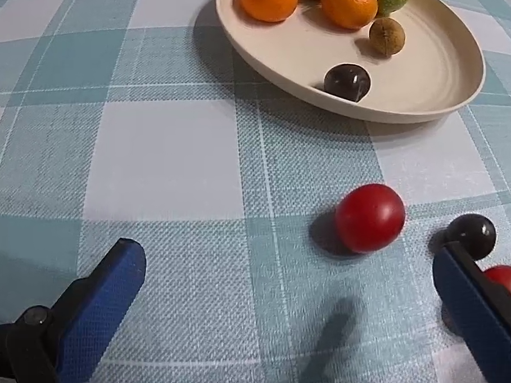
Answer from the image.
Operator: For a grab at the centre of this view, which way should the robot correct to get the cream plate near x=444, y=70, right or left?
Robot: right
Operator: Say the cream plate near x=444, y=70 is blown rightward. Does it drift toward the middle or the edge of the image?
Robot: the edge
